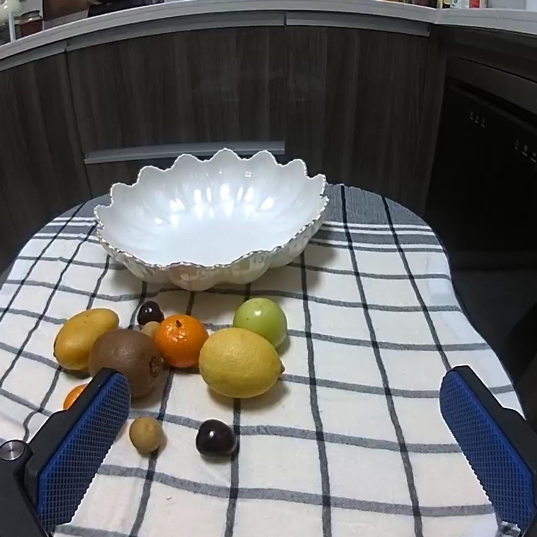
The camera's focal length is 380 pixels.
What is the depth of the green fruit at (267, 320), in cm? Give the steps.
Physical size: about 4.6 cm
Edges: (239, 306), (287, 330)
Size in the image = sqrt((287 - 239)^2 + (330 - 306)^2) = 54 px
Distance = focal length * physical size / size in the image = 380 * 4.6 / 54 = 32.4 cm
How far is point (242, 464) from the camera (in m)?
0.237
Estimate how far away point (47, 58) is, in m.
0.766
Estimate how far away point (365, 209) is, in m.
0.542
